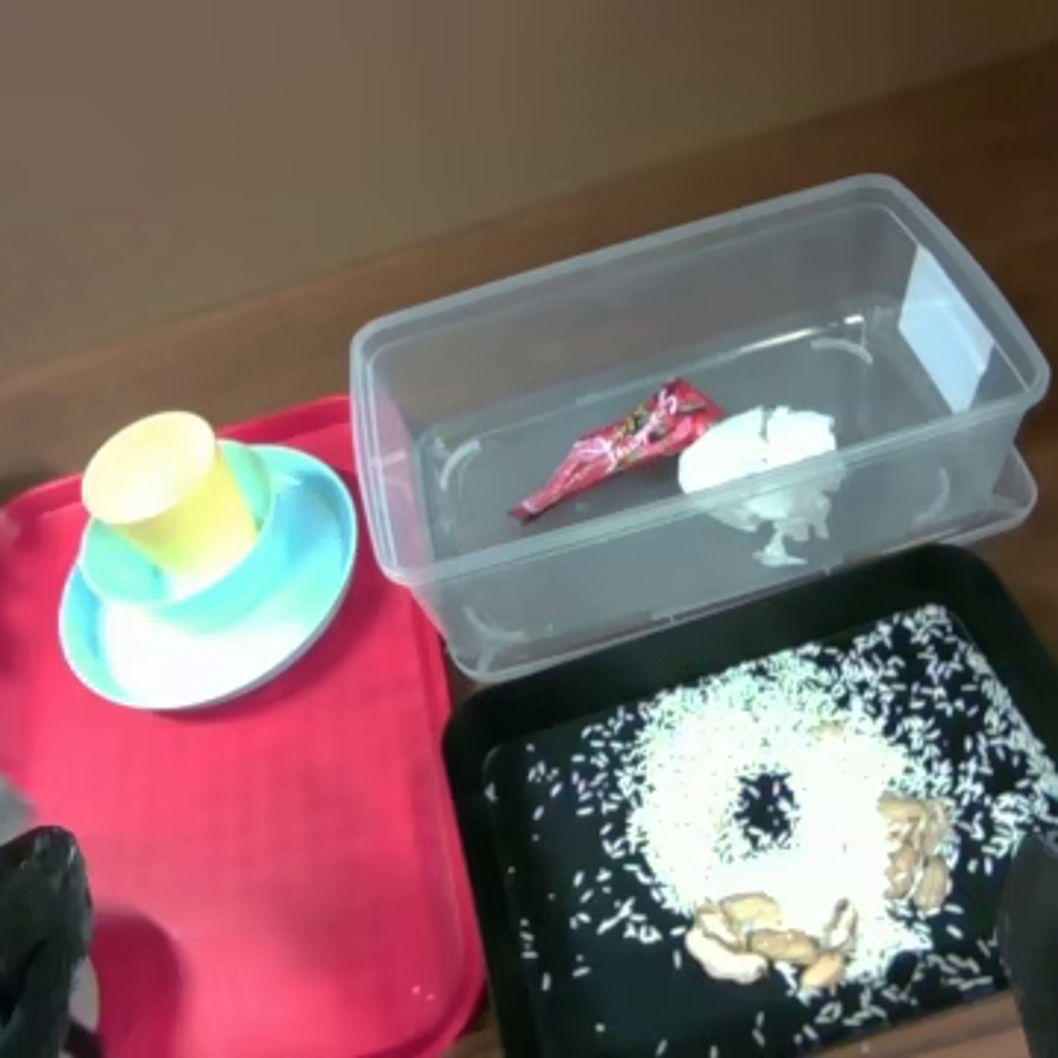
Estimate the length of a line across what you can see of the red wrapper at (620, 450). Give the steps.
Real size ≈ 13.1 cm
Endpoints: (516, 516), (705, 397)
Apparent size = √((705 - 516)² + (516 - 397)²) = 223 px
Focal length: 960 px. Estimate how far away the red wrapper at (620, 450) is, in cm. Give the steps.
Depth = focal length · real size / apparent size = 960 · 13.1 / 223 = 56.4 cm
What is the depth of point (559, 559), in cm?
43.8
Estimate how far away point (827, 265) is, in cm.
55.3
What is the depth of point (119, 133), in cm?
62.6
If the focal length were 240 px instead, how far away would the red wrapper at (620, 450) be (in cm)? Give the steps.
Depth = focal length · real size / apparent size = 240 · 13.1 / 223 = 14.1 cm
